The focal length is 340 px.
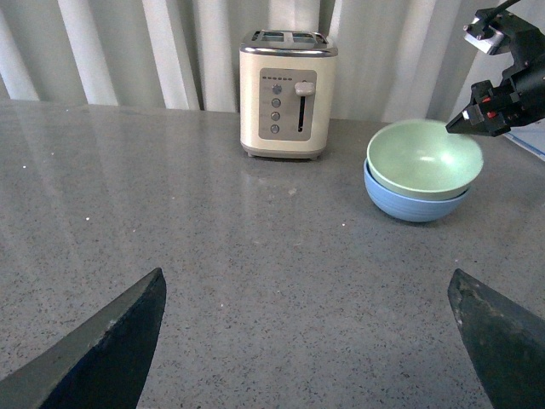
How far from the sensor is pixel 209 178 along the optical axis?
532mm

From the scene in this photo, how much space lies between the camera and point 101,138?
2.159 ft

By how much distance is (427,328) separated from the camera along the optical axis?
307 millimetres

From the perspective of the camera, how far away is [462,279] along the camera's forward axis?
0.095m

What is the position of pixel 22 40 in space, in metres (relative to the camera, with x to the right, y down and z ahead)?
(-0.559, -0.379, 0.755)

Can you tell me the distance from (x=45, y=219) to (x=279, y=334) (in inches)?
13.28

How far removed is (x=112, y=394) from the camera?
0.074 meters

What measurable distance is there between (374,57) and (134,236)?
0.607m

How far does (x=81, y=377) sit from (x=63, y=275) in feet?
1.106

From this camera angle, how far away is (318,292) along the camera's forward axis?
0.338 meters

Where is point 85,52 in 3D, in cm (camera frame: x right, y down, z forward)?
(-41.1, -34.6, 74.2)

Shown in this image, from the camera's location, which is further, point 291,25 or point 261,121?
point 291,25

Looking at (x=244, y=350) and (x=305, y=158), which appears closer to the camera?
(x=244, y=350)

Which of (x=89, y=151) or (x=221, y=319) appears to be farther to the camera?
(x=89, y=151)

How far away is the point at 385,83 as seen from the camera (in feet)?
2.424

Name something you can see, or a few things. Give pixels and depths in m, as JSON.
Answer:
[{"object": "cream toaster", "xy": [288, 94], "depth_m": 0.515}, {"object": "pale mint-green matte bowl", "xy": [424, 159], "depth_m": 0.493}]

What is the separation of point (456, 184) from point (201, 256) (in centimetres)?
32.9

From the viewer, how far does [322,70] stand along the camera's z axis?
49.6cm
